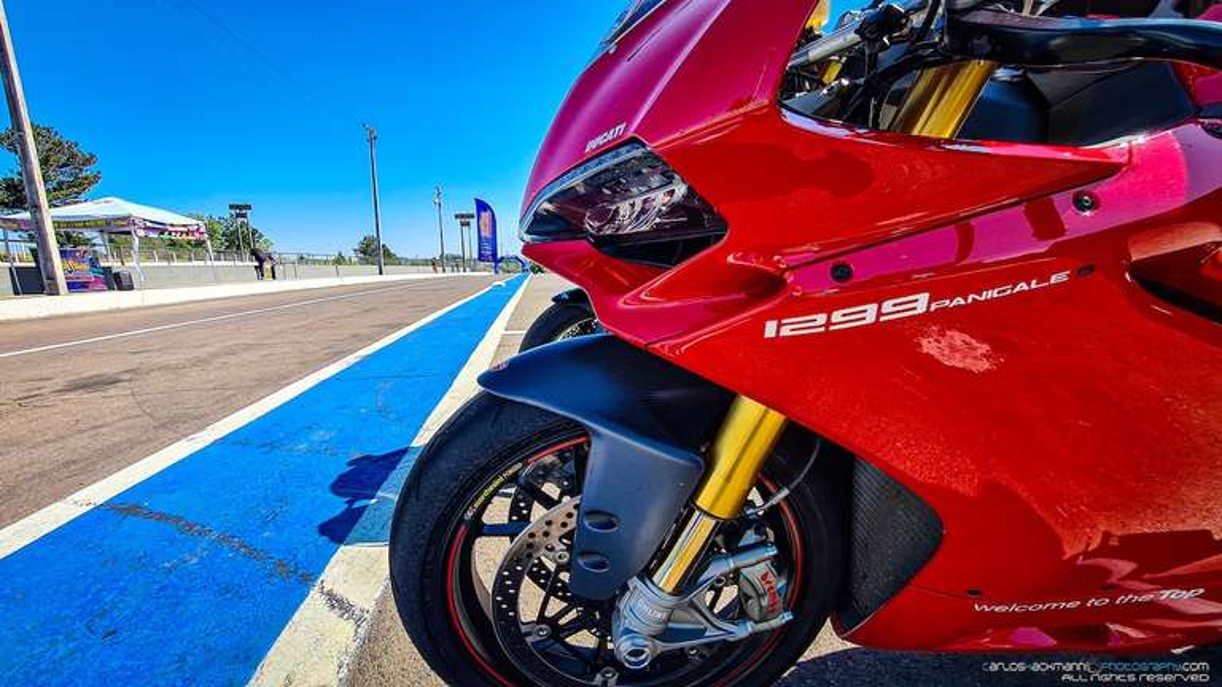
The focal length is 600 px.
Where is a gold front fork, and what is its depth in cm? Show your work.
Location: (767, 423)
Endpoints: (667, 590), (972, 61)
Size in the image = √((972 - 667)² + (590 - 61)²) = 611 px
Actual size ≈ 65.9 cm
Depth = focal length × actual size / size in the image = 600 × 65.9 / 611 = 64.7 cm
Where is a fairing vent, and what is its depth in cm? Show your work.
Location: (883, 541)
Endpoints: (860, 624), (895, 481)
Size in the image = √((895 - 860)² + (624 - 481)²) = 147 px
Actual size ≈ 16.9 cm
Depth = focal length × actual size / size in the image = 600 × 16.9 / 147 = 69.0 cm
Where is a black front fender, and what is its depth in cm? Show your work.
Location: (622, 446)
Endpoints: (597, 334), (645, 563)
Size in the image = √((645 - 597)² + (563 - 334)²) = 234 px
Actual size ≈ 26.1 cm
Depth = focal length × actual size / size in the image = 600 × 26.1 / 234 = 66.9 cm
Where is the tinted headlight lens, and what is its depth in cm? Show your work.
Location: (621, 202)
Endpoints: (530, 207), (707, 202)
Size in the image = √((707 - 530)² + (207 - 202)²) = 177 px
Actual size ≈ 19.2 cm
Depth = focal length × actual size / size in the image = 600 × 19.2 / 177 = 65.1 cm
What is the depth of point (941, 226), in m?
0.545
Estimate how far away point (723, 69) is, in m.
0.574
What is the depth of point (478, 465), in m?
0.668
